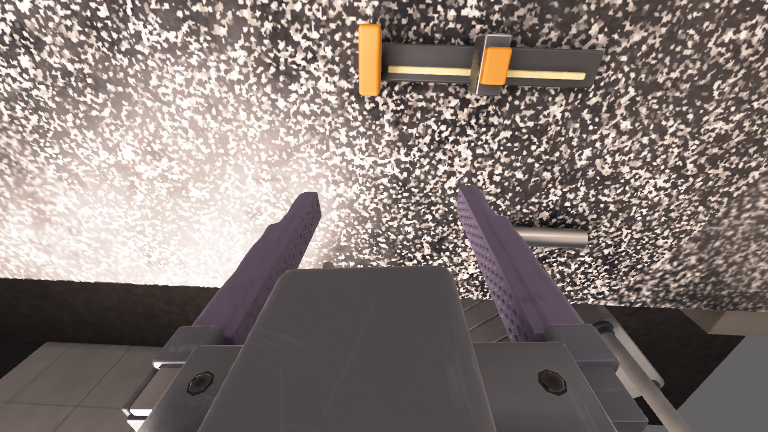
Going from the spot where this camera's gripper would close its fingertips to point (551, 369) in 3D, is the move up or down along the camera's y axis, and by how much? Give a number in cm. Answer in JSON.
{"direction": "down", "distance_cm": 3.8}

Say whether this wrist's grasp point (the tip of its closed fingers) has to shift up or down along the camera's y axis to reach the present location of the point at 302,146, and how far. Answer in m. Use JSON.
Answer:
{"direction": "up", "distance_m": 0.055}

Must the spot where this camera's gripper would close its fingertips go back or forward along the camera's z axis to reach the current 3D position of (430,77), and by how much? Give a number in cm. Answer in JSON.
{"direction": "forward", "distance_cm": 5.4}

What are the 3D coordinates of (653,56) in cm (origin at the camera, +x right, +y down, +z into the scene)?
(20.7, -12.3, 22.0)

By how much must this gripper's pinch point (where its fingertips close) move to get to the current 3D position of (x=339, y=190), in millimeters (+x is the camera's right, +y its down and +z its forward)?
(-46, -16, 112)

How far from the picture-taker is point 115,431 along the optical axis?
52.57 inches

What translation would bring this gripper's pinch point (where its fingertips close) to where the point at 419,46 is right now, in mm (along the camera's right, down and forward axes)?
(24, -118, 44)

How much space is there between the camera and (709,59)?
0.720ft

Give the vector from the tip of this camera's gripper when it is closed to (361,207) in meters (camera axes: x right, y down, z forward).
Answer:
(-0.025, 0.000, 0.120)

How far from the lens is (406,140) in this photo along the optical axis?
255 mm

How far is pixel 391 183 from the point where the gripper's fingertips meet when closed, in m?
0.109

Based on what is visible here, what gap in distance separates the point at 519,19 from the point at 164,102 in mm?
295

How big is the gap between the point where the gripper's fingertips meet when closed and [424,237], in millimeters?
144

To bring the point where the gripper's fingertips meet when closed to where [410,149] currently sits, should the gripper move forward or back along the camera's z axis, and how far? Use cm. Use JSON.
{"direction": "forward", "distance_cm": 9.1}

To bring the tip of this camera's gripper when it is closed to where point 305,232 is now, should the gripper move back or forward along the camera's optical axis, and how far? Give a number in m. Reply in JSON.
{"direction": "back", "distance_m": 0.025}

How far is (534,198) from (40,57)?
0.443 meters

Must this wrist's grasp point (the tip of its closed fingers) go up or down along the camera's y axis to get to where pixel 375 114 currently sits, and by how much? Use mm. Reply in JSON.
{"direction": "up", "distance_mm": 79}

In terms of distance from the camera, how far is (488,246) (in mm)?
111

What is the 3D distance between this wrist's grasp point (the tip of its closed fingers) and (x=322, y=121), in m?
0.123

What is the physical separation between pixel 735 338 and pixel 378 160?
7.941 ft
